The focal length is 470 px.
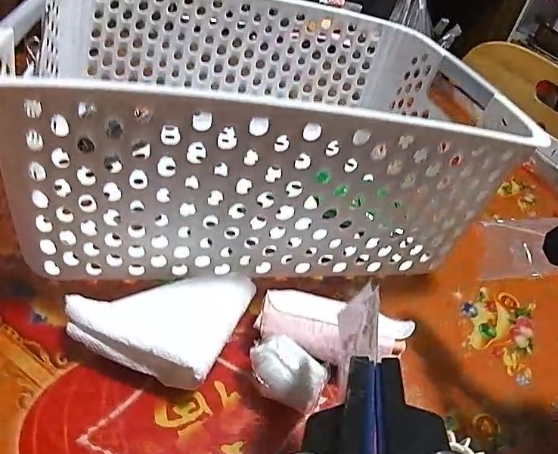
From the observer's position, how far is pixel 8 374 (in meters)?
0.195

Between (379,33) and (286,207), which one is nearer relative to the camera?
(286,207)

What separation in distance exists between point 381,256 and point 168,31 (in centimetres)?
23.0

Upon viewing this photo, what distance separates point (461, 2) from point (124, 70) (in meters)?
1.027

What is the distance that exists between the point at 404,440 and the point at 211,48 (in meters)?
0.329

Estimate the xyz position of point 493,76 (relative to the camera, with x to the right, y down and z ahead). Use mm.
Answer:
(409, -304, 817)

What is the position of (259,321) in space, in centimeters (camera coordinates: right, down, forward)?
(-1.0, 4.6, 22.9)

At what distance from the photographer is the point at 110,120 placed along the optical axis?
170 mm

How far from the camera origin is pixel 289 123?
18.5cm

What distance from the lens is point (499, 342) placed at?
278mm

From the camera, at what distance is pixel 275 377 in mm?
200

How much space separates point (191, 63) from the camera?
0.350 meters

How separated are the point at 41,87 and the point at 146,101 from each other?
4.2 cm

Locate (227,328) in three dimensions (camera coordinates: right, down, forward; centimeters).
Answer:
(-2.5, 4.7, 21.6)

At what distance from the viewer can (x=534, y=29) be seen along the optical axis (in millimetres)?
2013

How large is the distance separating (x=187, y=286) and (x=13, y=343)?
3.92 inches

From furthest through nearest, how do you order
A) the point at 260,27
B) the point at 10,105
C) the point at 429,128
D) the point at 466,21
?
the point at 466,21 > the point at 260,27 > the point at 429,128 > the point at 10,105

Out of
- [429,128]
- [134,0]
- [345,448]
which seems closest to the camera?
[345,448]

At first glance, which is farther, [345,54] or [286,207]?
[345,54]

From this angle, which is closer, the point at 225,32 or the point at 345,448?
the point at 345,448

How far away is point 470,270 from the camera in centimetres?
33.3

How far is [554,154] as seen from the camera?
0.746 metres

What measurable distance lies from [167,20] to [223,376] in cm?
25.6
